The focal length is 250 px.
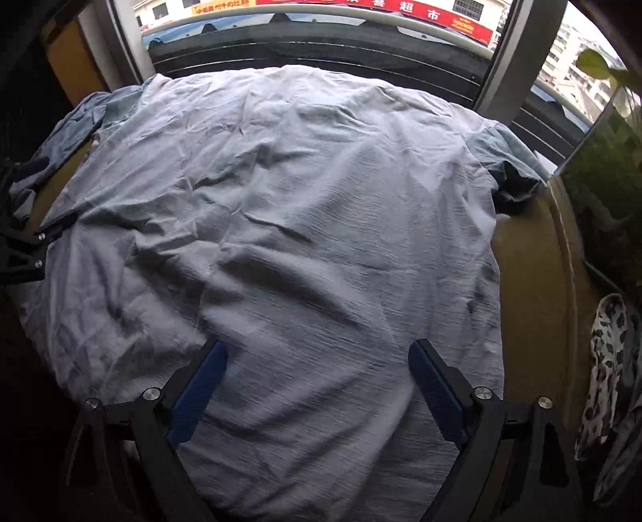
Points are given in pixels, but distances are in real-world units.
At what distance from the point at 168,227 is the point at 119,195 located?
8.2 centimetres

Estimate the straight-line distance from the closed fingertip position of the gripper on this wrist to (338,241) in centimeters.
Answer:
5.5

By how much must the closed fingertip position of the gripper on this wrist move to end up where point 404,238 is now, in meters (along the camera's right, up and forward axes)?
(0.048, 0.056, 0.005)

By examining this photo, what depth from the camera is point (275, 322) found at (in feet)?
0.381

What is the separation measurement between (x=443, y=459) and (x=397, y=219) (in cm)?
13.6

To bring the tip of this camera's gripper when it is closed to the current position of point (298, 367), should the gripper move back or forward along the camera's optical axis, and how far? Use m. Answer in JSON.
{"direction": "back", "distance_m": 0.021}

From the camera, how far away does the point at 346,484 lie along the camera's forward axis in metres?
0.084

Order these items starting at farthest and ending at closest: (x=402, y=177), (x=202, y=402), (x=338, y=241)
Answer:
(x=402, y=177), (x=338, y=241), (x=202, y=402)

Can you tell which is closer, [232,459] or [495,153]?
[232,459]

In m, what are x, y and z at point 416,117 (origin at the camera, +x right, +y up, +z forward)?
(0.092, 0.147, 0.185)

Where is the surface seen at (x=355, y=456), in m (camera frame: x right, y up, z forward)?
(0.017, -0.083, 0.089)

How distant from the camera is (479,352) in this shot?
0.105m

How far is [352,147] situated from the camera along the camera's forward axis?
16.1 centimetres

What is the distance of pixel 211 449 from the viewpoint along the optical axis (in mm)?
90

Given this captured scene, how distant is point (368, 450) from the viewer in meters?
0.090

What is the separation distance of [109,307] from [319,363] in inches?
5.33

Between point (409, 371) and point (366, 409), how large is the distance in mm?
26

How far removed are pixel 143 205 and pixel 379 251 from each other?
0.545 feet

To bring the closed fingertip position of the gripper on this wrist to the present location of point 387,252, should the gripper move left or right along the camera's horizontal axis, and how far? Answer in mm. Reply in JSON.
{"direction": "right", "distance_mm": 37}

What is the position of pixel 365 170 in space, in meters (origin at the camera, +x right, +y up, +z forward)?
(0.031, 0.068, 0.153)

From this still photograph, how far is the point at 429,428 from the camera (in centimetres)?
9.3

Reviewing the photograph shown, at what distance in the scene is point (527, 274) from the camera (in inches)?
5.07

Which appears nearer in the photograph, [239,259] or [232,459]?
[232,459]

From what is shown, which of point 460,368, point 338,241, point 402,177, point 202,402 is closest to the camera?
point 202,402

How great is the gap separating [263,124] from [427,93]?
0.180 meters

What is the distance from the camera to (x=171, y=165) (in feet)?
0.513

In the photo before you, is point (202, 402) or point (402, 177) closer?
point (202, 402)
